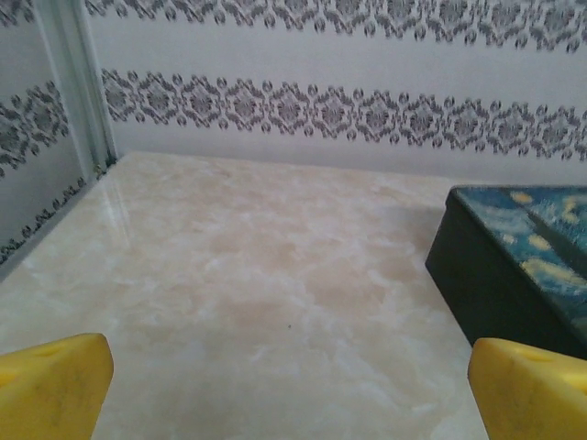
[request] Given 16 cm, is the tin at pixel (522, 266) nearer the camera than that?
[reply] no
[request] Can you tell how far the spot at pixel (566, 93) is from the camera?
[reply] 44.9 cm
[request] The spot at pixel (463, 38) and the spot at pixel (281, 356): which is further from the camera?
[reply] the spot at pixel (463, 38)
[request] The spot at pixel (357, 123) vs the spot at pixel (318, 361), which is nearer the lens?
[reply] the spot at pixel (318, 361)
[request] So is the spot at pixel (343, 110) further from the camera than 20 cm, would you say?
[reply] yes
